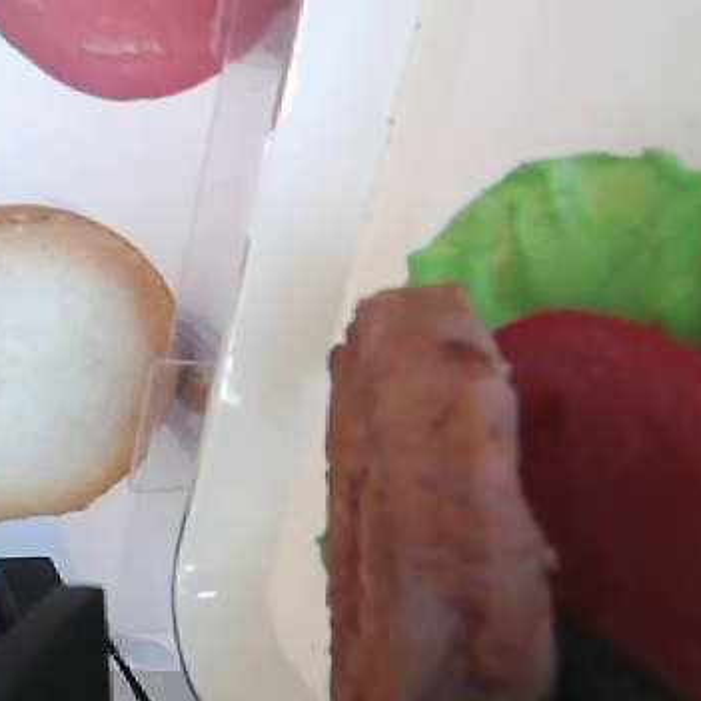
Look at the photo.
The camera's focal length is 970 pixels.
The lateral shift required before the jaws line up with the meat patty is 1.4 cm to the right.
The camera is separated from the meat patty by 9.5 cm.
